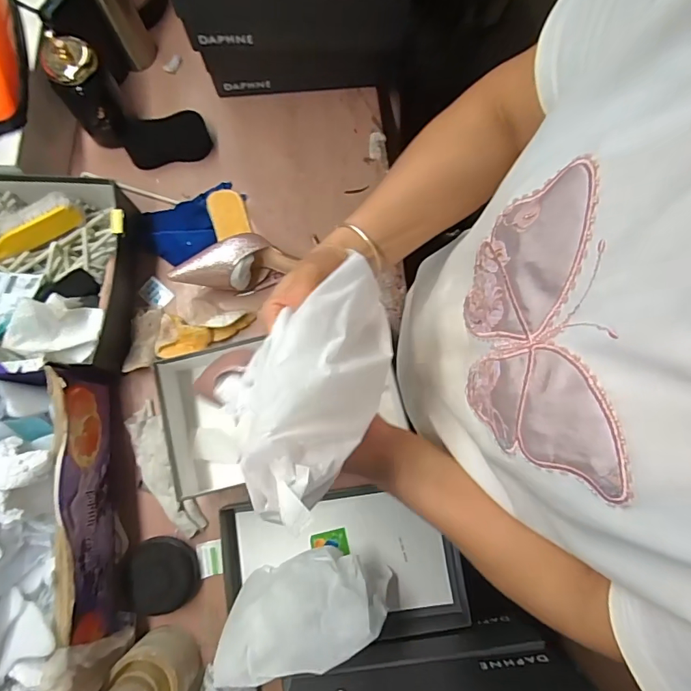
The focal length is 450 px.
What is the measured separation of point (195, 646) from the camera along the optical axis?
0.560 meters

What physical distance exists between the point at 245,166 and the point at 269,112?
0.104 m

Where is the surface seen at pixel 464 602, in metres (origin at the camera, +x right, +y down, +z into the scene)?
(0.154, 0.335, 0.582)

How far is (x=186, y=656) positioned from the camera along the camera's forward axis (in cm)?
53.2

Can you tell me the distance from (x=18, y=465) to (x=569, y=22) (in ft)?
2.001

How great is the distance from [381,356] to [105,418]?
0.465 metres

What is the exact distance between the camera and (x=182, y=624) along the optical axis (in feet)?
1.896

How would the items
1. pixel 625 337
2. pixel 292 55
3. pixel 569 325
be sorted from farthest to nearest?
1. pixel 292 55
2. pixel 569 325
3. pixel 625 337

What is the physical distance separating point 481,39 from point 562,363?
0.849m

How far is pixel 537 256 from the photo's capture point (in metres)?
0.269

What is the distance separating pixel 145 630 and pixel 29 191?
0.626 meters

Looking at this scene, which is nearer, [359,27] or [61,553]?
[61,553]

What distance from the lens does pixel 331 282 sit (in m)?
0.296

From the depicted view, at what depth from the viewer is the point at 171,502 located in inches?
23.36

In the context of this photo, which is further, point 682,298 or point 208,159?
point 208,159

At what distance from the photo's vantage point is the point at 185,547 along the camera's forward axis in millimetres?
593

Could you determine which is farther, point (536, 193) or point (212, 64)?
point (212, 64)

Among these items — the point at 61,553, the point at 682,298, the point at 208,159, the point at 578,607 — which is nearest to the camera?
the point at 682,298

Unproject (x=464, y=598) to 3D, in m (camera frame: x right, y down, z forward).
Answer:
(0.156, 0.332, 0.584)

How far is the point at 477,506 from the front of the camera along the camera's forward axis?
0.367 meters

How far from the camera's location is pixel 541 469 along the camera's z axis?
269mm

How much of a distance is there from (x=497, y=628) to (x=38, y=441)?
58.8 cm

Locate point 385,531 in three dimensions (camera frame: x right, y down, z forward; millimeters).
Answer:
(55, 256, 615)
